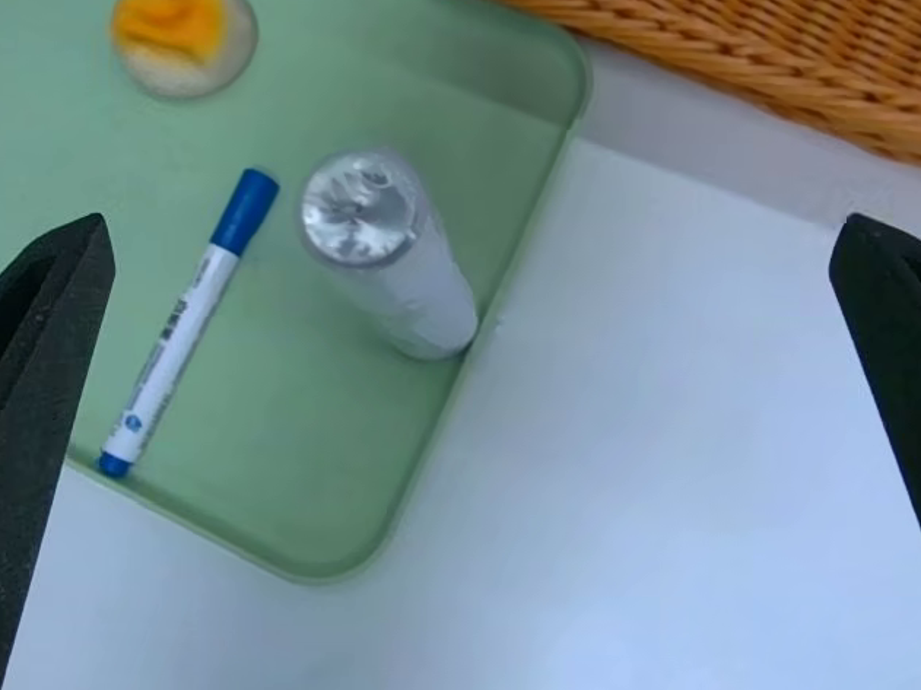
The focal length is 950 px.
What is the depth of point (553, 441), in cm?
39.2
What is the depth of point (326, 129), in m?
0.440
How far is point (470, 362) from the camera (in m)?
0.404
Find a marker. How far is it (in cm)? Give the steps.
Position in the image: (253, 199)
Edges: (109, 476), (264, 174)
Span in pixels = sqrt((264 - 109)**2 + (476 - 174)**2) = 339 px
Real span ~ 14.7 cm
Distance = focal length * real span / span in pixels = 950 * 14.7 / 339 = 41.2 cm
